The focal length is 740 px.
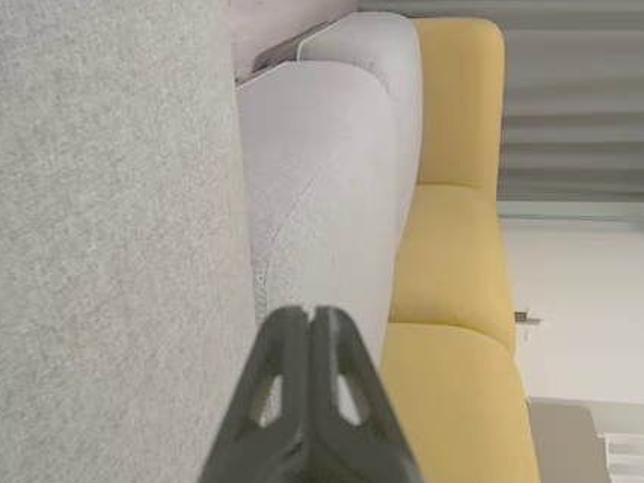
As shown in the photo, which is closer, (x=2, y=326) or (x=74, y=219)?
(x=2, y=326)

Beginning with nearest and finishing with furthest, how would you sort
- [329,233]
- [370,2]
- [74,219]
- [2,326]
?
[2,326] → [74,219] → [329,233] → [370,2]

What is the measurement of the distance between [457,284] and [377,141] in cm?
77.6

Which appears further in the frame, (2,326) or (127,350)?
(127,350)

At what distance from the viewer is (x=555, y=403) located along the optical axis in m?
2.044

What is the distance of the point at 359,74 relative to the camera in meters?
1.542

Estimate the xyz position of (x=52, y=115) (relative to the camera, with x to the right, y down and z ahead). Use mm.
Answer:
(-70, -33, 192)

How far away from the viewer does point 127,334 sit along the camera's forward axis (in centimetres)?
23.4

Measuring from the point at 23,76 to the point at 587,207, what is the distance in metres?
3.805

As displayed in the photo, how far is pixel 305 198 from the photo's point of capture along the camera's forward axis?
30.71 inches

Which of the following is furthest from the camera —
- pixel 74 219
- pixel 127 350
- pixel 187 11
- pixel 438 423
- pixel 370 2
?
pixel 370 2

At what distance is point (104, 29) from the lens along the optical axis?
8.74 inches

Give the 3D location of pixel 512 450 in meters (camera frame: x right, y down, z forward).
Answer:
(0.350, 0.386, 1.352)

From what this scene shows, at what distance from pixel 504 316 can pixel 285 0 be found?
1056 mm

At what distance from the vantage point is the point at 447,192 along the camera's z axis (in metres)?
2.839

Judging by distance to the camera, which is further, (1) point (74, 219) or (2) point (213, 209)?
(2) point (213, 209)

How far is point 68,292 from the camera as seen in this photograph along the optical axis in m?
0.199

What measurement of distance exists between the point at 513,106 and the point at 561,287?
48.13 inches

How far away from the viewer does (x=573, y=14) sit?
3.517 meters

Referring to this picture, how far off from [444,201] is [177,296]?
2.506 metres

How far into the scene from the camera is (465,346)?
1713 millimetres

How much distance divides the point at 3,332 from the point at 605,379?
2.213m

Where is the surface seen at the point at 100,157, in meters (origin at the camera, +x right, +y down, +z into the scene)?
(-0.065, -0.024, 0.217)
